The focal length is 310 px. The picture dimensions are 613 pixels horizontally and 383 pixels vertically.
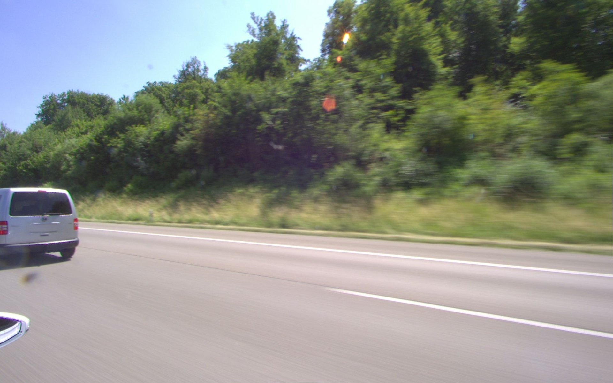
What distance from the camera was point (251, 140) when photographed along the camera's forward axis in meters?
28.7

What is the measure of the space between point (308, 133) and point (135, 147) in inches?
931

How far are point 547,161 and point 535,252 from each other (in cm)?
992

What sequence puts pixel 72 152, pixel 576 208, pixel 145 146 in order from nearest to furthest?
pixel 576 208 < pixel 145 146 < pixel 72 152

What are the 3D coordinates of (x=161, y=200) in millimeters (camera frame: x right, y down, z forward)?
(-12998, 302, 28047)

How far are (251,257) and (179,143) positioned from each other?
25132mm

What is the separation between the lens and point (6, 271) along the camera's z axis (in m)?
6.52

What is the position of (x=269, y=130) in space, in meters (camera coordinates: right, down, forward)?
(-3.19, -5.57, 27.04)

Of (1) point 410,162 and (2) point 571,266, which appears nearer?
(2) point 571,266

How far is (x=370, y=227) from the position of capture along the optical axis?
15.2m

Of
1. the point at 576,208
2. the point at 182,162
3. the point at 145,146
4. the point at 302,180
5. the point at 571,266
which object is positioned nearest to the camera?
the point at 571,266

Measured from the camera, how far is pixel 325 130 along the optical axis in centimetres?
2380

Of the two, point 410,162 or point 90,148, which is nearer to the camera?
point 410,162

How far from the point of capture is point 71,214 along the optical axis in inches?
277

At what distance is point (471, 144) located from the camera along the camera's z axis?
812 inches

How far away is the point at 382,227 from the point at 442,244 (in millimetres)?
3840

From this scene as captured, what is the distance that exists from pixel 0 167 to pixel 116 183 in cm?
5195

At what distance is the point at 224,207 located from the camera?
75.2 feet

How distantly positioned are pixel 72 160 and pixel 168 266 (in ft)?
151

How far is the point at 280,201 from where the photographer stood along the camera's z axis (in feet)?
68.9

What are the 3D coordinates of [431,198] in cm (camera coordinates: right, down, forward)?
(644, 7, 1624)

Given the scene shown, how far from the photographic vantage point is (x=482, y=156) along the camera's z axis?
1770 centimetres
